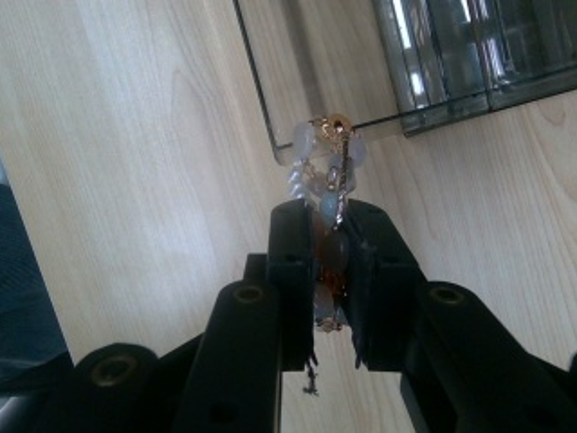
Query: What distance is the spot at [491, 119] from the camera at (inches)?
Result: About 9.7 in
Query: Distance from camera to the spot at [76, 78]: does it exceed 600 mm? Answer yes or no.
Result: No
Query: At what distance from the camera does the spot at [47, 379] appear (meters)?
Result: About 0.416 m
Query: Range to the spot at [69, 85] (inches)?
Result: About 9.6 in
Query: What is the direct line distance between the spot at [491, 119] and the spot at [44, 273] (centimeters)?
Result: About 30.5 cm
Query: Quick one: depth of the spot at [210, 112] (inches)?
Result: About 9.6 in
